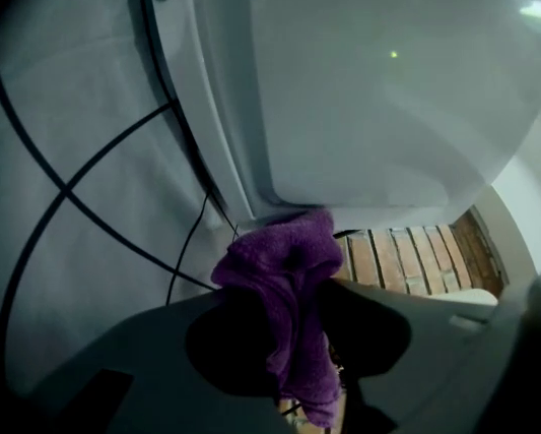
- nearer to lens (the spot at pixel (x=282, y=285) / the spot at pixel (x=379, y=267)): spot at pixel (x=282, y=285)
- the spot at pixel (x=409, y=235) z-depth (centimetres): 29.7
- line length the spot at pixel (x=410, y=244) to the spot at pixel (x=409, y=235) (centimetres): 2.7
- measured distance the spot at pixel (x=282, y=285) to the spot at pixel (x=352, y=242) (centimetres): 28.7
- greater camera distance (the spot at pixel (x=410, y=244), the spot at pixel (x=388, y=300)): spot at pixel (x=410, y=244)
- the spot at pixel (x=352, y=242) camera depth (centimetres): 31.7
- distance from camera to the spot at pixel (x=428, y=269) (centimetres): 24.0
